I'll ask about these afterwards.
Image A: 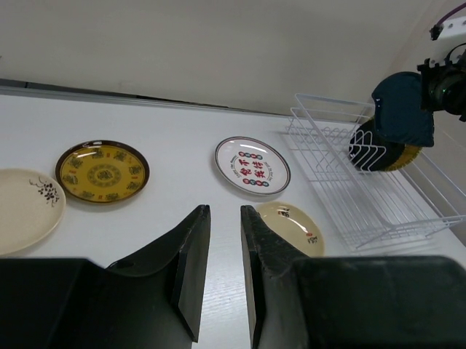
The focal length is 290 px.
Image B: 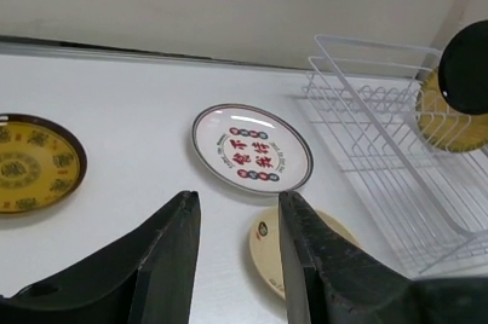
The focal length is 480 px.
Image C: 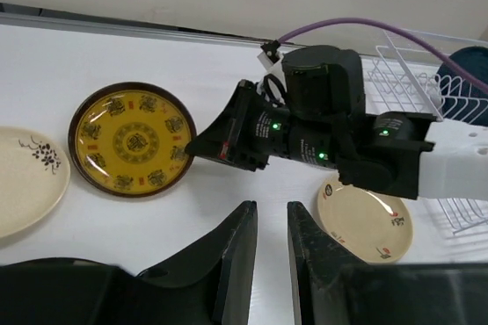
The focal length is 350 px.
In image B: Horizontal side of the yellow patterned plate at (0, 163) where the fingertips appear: right
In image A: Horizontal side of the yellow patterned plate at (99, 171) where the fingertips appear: right
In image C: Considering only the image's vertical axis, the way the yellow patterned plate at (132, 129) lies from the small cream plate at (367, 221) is up.
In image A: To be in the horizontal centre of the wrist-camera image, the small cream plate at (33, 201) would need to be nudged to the right.
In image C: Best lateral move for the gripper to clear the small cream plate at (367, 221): left.
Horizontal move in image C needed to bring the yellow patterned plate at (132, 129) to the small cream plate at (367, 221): right.
